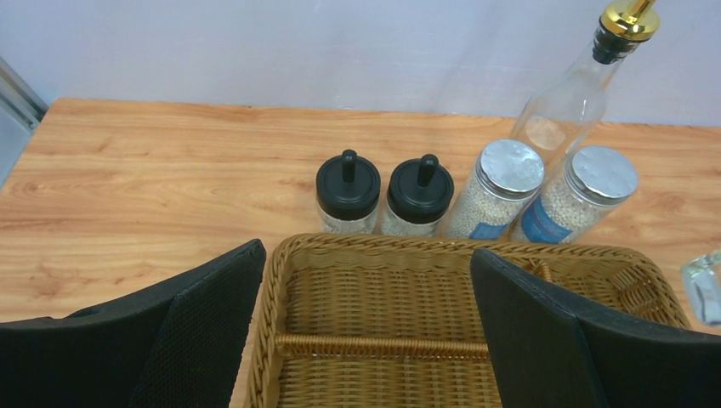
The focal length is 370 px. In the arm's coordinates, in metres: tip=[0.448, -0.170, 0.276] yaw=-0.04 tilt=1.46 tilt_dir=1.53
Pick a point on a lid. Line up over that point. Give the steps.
Lid: at (346, 178)
Where the gripper would land: (352, 367)
Error right in the image ≈ -0.015 m
Error up in the image ≈ 0.140 m
Image right, in the arm's axes = (cos(yaw), sin(yaw)) = (cos(-0.04), sin(-0.04)) = (0.999, -0.040)
Image up, in the arm's axes = (-sin(yaw), cos(yaw)) = (0.040, 0.999)
Move = error right × image right + error up × image up = -0.015 × (0.999, -0.040) + 0.140 × (0.040, 0.999) = (-0.009, 0.140) m
Goal = tip + move = (0.448, -0.170) + (-0.009, 0.140) = (0.439, -0.030) m
Distance to move = √((-0.009)² + 0.140²) = 0.140 m
Lined up before moving (within 0.02 m)? 0.140 ≥ 0.02, so no
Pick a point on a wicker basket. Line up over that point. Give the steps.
Wicker basket: at (369, 342)
Where the gripper would land: (352, 367)
Error right in the image ≈ 0.013 m
Error up in the image ≈ 0.012 m
Image right, in the arm's axes = (cos(yaw), sin(yaw)) = (cos(-0.04), sin(-0.04)) = (0.999, -0.040)
Image up, in the arm's axes = (-sin(yaw), cos(yaw)) = (0.040, 0.999)
Move = error right × image right + error up × image up = 0.013 × (0.999, -0.040) + 0.012 × (0.040, 0.999) = (0.013, 0.011) m
Goal = tip + move = (0.448, -0.170) + (0.013, 0.011) = (0.461, -0.159) m
Distance to move = √(0.013² + 0.011²) = 0.017 m
Lined up before moving (within 0.02 m)? 0.017 < 0.02, so yes
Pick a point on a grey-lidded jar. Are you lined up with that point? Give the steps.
Grey-lidded jar: at (504, 182)
Where the gripper would land: (352, 367)
Error right in the image ≈ 0.118 m
Error up in the image ≈ 0.122 m
Image right, in the arm's axes = (cos(yaw), sin(yaw)) = (cos(-0.04), sin(-0.04)) = (0.999, -0.040)
Image up, in the arm's axes = (-sin(yaw), cos(yaw)) = (0.040, 0.999)
Move = error right × image right + error up × image up = 0.118 × (0.999, -0.040) + 0.122 × (0.040, 0.999) = (0.123, 0.117) m
Goal = tip + move = (0.448, -0.170) + (0.123, 0.117) = (0.571, -0.053) m
Distance to move = √(0.123² + 0.117²) = 0.170 m
Lined up (within 0.02 m)? 0.170 ≥ 0.02, so no
